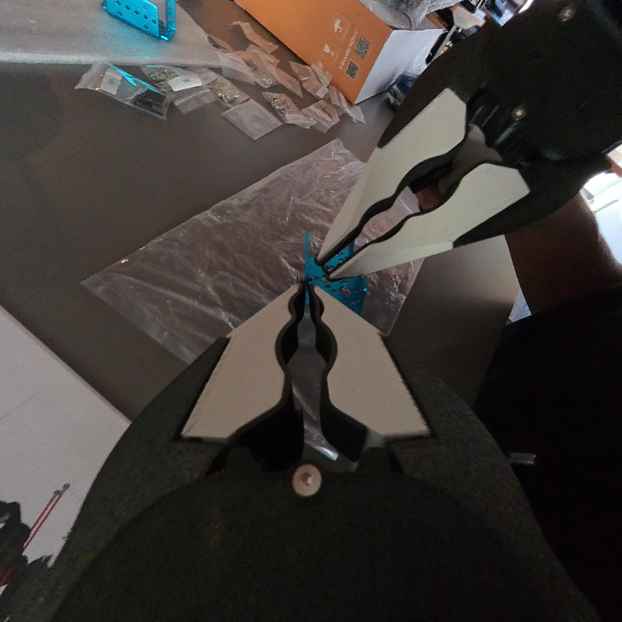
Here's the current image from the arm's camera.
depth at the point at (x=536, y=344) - 23 cm
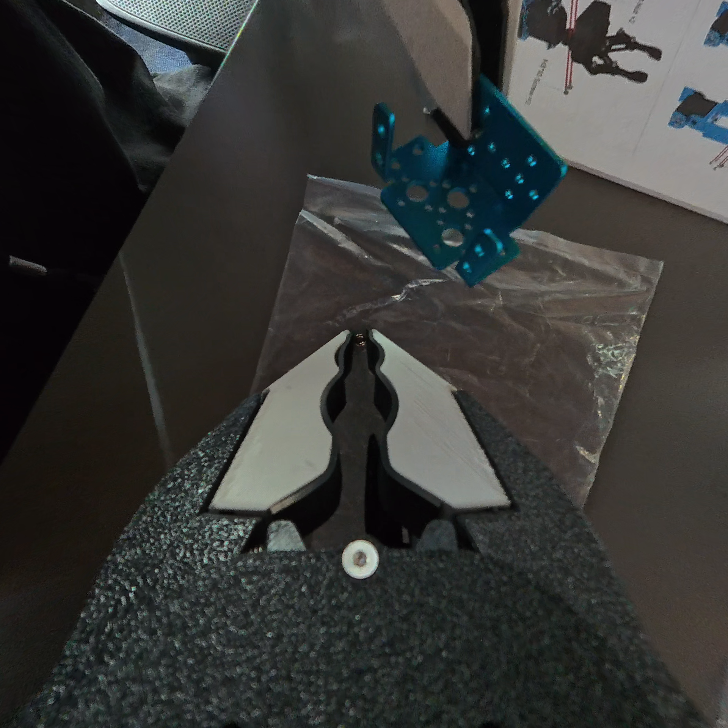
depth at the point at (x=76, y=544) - 17 cm
